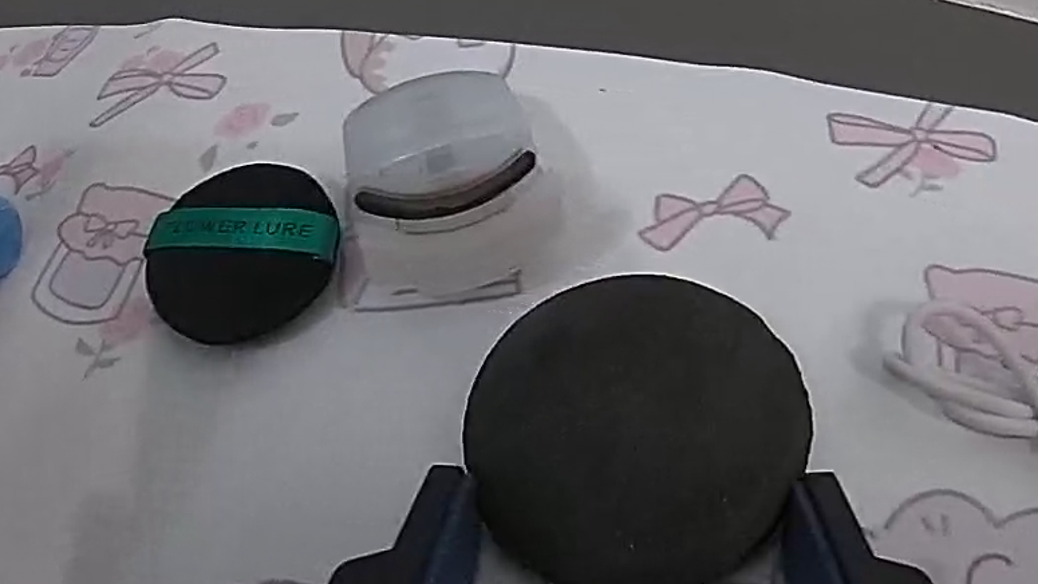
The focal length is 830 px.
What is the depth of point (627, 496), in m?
0.11
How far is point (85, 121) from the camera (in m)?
0.18
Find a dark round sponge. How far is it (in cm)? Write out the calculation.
Pixel: (638, 425)
Edge pixels: (485, 362), (781, 510)
Span in pixels = √((781 - 485)² + (510 - 362)²) = 331 px
Actual span ≈ 4.9 cm
Depth = focal length · actual span / span in pixels = 830 · 4.9 / 331 = 12.3 cm
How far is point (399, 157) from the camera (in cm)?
15.0
